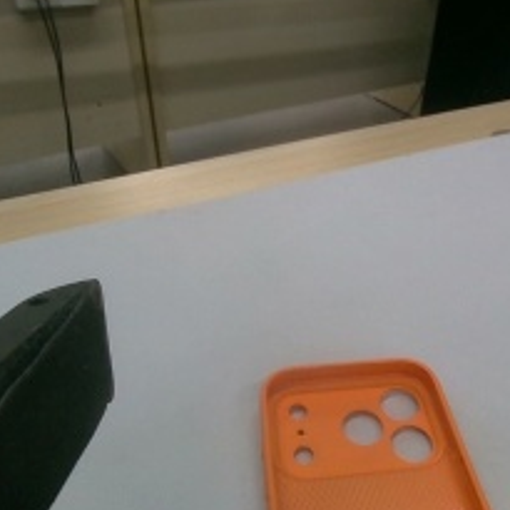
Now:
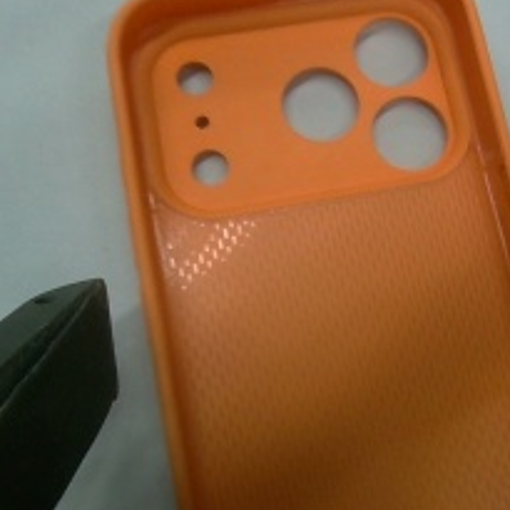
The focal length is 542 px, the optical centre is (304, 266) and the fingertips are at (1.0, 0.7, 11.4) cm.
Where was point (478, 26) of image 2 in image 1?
[442, 393]
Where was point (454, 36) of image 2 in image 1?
[431, 398]
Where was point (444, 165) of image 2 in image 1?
[430, 460]
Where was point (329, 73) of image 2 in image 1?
[367, 413]
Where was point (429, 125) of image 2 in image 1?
[422, 440]
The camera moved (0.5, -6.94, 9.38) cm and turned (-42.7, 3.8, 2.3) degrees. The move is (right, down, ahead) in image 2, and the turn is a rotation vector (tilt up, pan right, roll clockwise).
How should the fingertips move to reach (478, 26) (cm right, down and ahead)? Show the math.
In image 1: (442, 393)
Lens distortion: small
Corrected for the turn = (442, 393) rotated by (42.7, -3.8, -2.3) degrees = (413, -46)
Shift in y = -46 - 26 = -72 px
Pixels from centre = -46 - 266 = -312 px
Depth = (focal length * move down - pixels from centre * move ahead) / shift = (542 * (-6.94) - (-312) * 9.38) / (-72) = (-3761.48 - (-2926.56)) / (-72) = -834.92 / (-72) = 11.6 cm
Right of the camera = (x - centre x) * depth / focal length = (478 - 304) * 11.6 / 542 = 3.7 cm
Down from the camera = (y - centre y) * depth / focal length = (26 - 266) * 11.6 / 542 = -5.1 cm
From the fingertips = (right, down, depth) - fingertips = (3.7, -5.1, 11.6) - (1.0, 0.7, 11.4) = (2.7, -5.8, 0.2) cm
Between the fingers? no
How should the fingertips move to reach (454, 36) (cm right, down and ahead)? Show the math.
In image 1: (431, 398)
Lens distortion: small
Corrected for the turn = (431, 398) rotated by (42.7, -3.8, -2.3) degrees = (401, -39)
Shift in y = -39 - 36 = -75 px
Pixels from centre = -39 - 266 = -305 px
Depth = (focal length * move down - pixels from centre * move ahead) / shift = (542 * (-6.94) - (-305) * 9.38) / (-75) = (-3761.48 - (-2860.9)) / (-75) = -900.58 / (-75) = 12.0 cm
Right of the camera = (x - centre x) * depth / focal length = (454 - 304) * 12.0 / 542 = 3.3 cm
Down from the camera = (y - centre y) * depth / focal length = (36 - 266) * 12.0 / 542 = -5.1 cm
From the fingertips = (right, down, depth) - fingertips = (3.3, -5.1, 12.0) - (1.0, 0.7, 11.4) = (2.3, -5.8, 0.6) cm
Between the fingers? no
